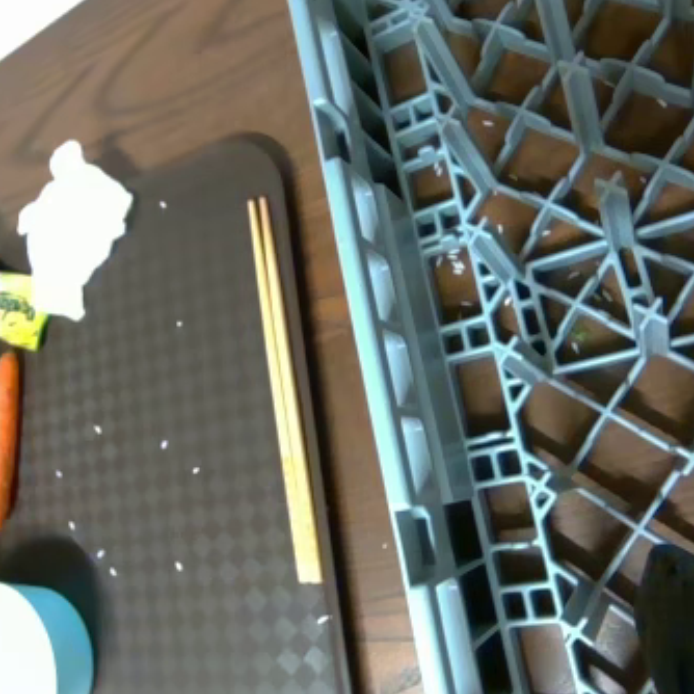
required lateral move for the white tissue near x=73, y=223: Left
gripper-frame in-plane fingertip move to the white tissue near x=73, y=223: 16 centimetres to the left, 4 centimetres down
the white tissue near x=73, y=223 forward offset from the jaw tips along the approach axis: 41 centimetres
